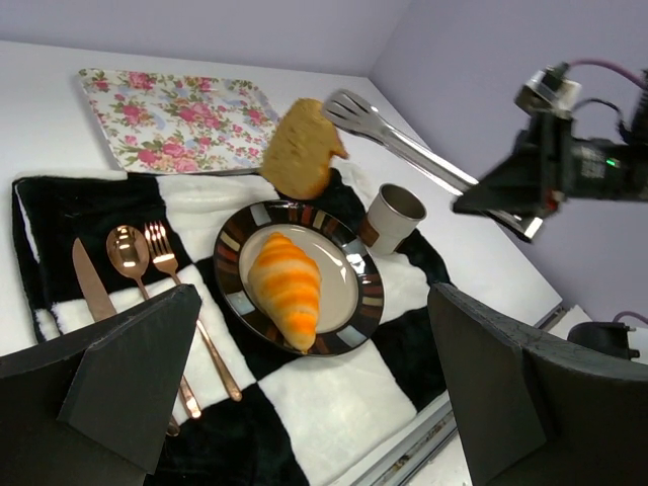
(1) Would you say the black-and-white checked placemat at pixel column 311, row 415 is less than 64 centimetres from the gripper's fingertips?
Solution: yes
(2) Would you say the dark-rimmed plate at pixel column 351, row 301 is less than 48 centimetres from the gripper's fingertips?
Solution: yes
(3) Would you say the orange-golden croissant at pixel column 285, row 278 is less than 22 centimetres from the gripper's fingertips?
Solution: no
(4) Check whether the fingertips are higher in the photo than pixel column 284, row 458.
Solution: yes
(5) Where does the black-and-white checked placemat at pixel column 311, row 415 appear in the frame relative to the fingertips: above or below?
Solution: below
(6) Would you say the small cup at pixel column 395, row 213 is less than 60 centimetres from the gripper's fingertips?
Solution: yes
